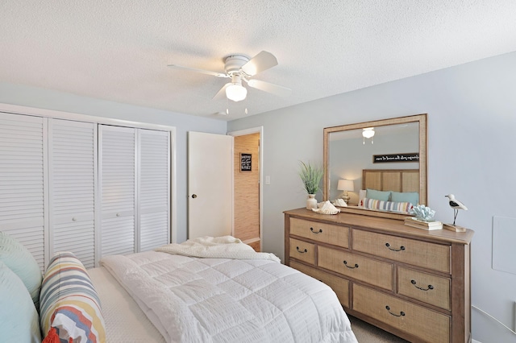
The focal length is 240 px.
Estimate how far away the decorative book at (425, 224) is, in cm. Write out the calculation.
Opposite edges: (403, 221), (443, 227)
Real size ~ 31.5 cm
Size in the image = sqrt((443 - 403)**2 + (227 - 221)**2) = 40 px
Depth = focal length * real size / size in the image = 240 * 31.5 / 40 = 189.0 cm
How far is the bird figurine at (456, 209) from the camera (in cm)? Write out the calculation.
Opposite edges: (447, 194), (455, 225)
Real size ~ 24.1 cm
Size in the image = sqrt((455 - 447)**2 + (225 - 194)**2) = 32 px
Depth = focal length * real size / size in the image = 240 * 24.1 / 32 = 180.8 cm
